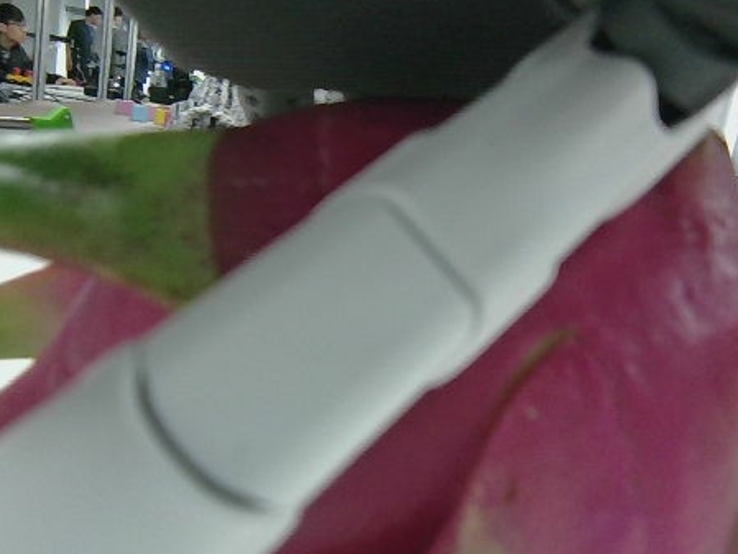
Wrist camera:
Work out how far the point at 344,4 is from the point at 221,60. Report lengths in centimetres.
2 cm
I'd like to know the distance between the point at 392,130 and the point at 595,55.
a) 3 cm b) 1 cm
a
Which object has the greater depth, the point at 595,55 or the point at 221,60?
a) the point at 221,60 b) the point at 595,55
a
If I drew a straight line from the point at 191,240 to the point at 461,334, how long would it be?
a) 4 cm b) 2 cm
a
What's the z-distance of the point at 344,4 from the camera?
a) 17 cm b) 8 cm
b
